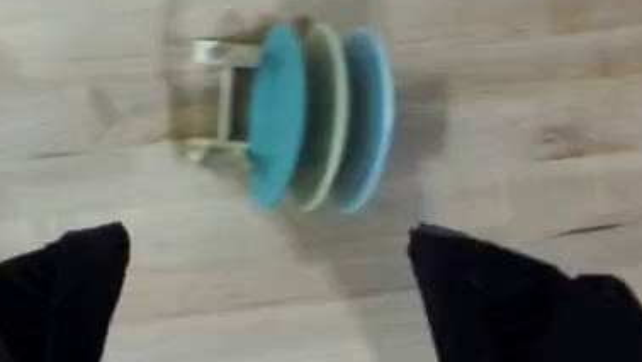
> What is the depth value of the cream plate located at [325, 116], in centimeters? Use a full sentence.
From where the picture was taken, the cream plate located at [325, 116] is about 35.7 centimeters away.
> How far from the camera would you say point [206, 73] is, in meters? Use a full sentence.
The distance from the camera to point [206, 73] is 0.434 meters.
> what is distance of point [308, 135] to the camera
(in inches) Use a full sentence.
Point [308, 135] lies at roughly 14.4 inches from the camera.
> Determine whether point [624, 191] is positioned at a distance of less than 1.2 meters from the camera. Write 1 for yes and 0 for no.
1
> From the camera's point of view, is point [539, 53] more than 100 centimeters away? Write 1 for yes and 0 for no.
0
